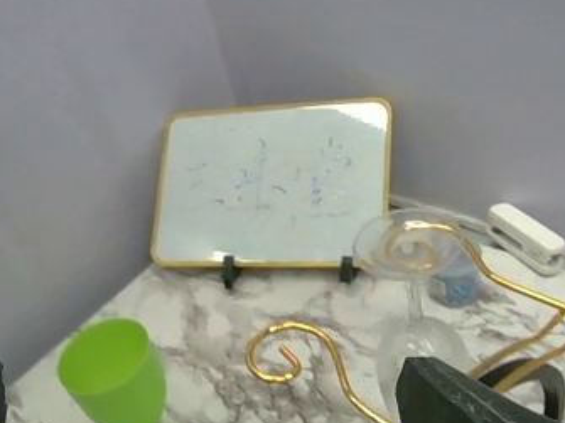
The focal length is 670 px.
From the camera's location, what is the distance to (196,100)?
3.107 ft

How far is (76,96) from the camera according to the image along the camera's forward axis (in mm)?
797

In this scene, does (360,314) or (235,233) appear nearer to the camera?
(360,314)

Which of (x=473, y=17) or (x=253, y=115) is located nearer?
(x=473, y=17)

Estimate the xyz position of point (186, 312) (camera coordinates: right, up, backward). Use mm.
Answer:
(-119, -125, -805)

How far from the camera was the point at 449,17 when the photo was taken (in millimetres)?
717

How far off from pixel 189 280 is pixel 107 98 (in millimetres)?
250

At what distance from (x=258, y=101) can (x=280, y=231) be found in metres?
0.25

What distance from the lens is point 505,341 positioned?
68.0 centimetres

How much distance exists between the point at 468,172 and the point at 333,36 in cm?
22.9

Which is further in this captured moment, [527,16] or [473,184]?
[473,184]

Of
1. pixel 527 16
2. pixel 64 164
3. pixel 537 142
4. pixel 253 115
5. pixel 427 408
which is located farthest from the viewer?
pixel 253 115

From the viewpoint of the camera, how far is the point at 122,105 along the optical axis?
0.85 m

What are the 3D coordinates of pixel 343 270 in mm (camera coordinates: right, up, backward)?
(68, -69, -768)

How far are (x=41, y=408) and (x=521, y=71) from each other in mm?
629

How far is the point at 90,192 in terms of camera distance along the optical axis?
2.759 ft

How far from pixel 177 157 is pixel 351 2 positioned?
290 mm

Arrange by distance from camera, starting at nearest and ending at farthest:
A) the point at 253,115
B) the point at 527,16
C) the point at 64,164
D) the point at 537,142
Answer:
the point at 527,16
the point at 537,142
the point at 64,164
the point at 253,115

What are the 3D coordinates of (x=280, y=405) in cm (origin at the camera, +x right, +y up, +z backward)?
(-0.2, -19.9, -66.7)

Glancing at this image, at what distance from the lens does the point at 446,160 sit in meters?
0.83

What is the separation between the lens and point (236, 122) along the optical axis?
88.0cm

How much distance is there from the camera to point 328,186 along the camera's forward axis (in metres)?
0.82

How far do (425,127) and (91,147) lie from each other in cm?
40.8
